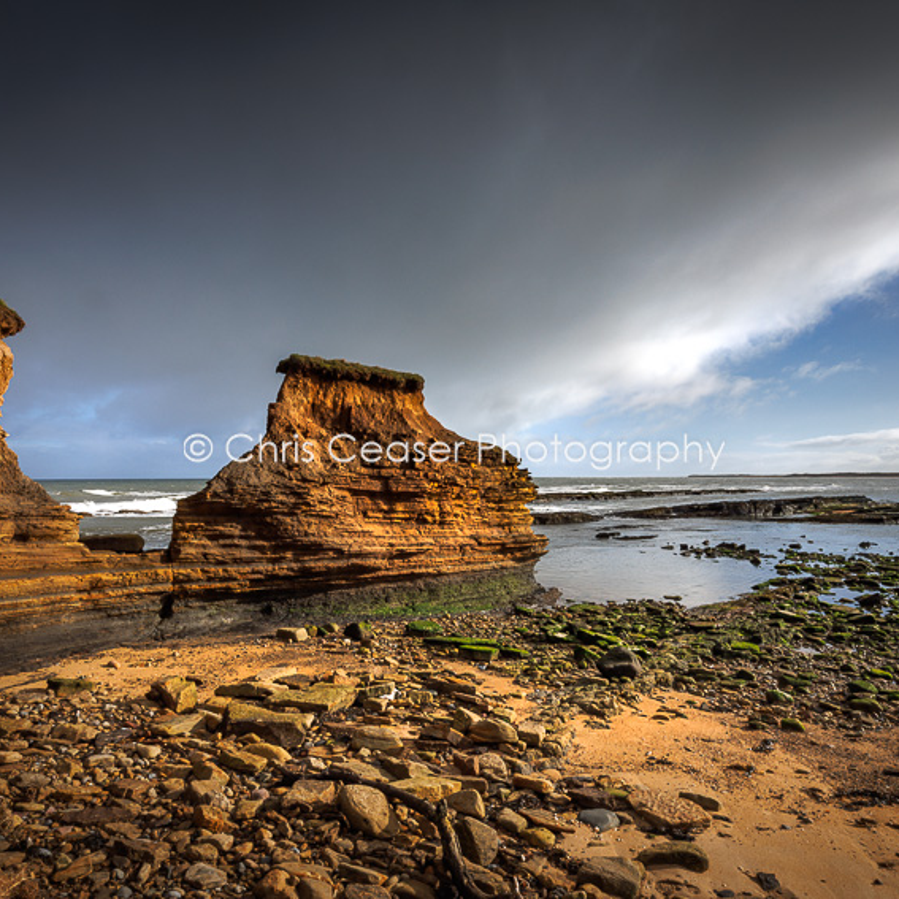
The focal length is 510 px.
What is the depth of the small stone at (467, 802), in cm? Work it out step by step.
Opposite edges: (444, 798), (485, 812)
Real span ≈ 34.1 cm
Span in pixels = sqrt((485 - 444)^2 + (812 - 798)^2) = 43 px
Depth = focal length * real span / span in pixels = 510 * 34.1 / 43 = 404.4 cm
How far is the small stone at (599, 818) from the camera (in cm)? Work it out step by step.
Opposite edges: (577, 819), (620, 821)
Real span ≈ 34.7 cm
Span in pixels = sqrt((620 - 577)^2 + (821 - 819)^2) = 43 px
Depth = focal length * real span / span in pixels = 510 * 34.7 / 43 = 411.6 cm
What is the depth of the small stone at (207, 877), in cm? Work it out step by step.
Opposite edges: (184, 872), (227, 883)
Real span ≈ 26.5 cm
Span in pixels = sqrt((227 - 184)^2 + (883 - 872)^2) = 44 px
Depth = focal length * real span / span in pixels = 510 * 26.5 / 44 = 307.2 cm
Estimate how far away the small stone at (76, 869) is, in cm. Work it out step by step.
Opposite edges: (54, 881), (105, 853)
Real span ≈ 35.4 cm
Span in pixels = sqrt((105 - 54)^2 + (881 - 853)^2) = 58 px
Depth = focal length * real span / span in pixels = 510 * 35.4 / 58 = 311.3 cm
